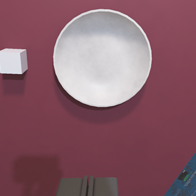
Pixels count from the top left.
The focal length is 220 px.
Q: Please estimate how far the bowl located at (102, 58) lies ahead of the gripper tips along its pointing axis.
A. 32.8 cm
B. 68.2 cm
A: A
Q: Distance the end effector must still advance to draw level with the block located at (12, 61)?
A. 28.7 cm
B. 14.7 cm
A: A
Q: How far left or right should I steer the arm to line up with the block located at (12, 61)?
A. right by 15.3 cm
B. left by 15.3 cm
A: B
